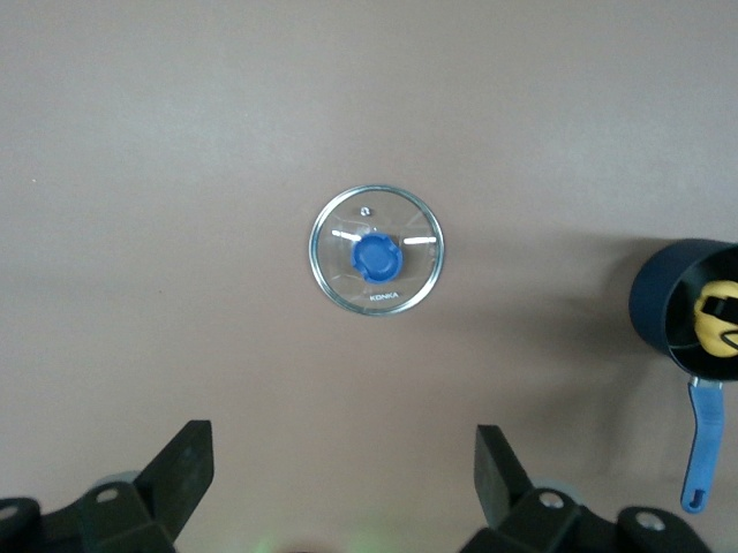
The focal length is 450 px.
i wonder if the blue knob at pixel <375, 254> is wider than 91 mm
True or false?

false

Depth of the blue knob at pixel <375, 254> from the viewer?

Depth: 51.6 cm.

